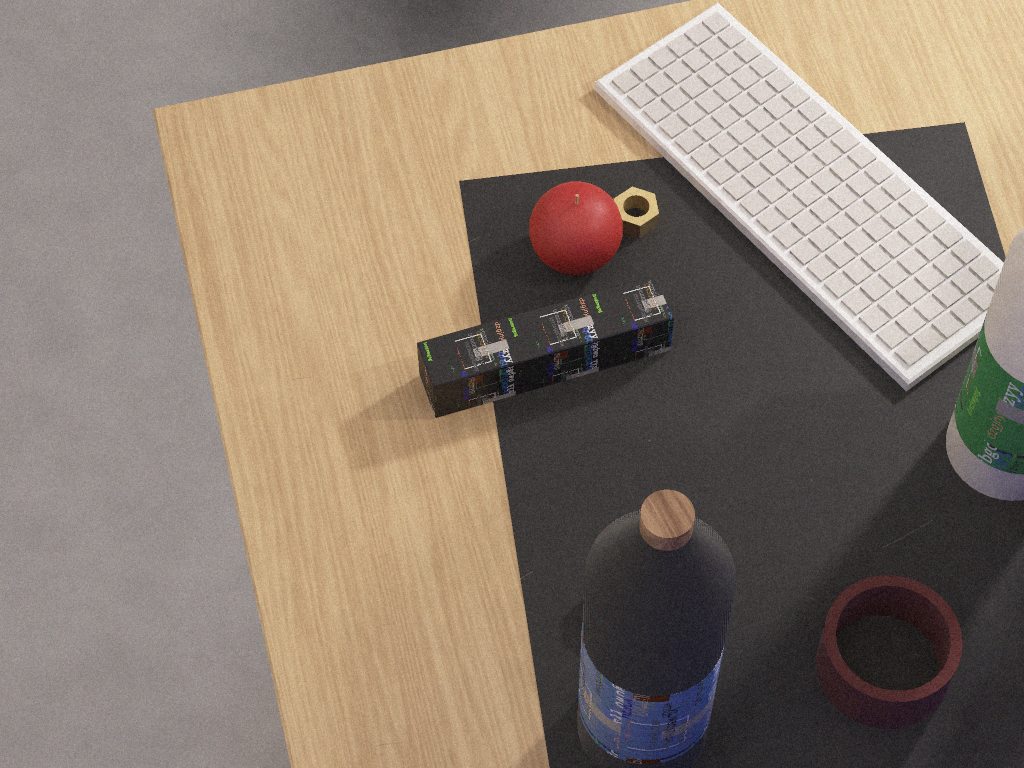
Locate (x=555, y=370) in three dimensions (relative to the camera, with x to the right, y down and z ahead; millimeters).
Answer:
(32, -10, 1587)

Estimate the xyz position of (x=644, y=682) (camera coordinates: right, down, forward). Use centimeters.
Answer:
(7.9, 17.8, 129.7)

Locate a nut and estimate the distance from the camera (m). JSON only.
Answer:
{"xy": [642, 203], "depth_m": 1.676}

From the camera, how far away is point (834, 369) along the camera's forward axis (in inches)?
63.34

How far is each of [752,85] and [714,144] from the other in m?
0.07

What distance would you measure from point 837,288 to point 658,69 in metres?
0.24

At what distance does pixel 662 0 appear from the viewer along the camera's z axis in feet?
8.70

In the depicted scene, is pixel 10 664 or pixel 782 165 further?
pixel 10 664

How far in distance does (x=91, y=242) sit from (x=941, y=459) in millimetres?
1220

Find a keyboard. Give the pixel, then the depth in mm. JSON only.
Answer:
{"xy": [810, 193], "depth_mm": 1669}

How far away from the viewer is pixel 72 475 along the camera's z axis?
232.4cm

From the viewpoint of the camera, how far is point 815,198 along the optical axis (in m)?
1.67

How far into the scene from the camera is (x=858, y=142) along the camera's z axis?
66.65 inches

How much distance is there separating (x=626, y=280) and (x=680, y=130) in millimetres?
137

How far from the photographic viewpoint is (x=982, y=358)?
57.19 inches

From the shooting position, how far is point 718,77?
5.663 feet

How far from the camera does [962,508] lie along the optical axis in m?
1.55

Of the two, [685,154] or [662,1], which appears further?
[662,1]
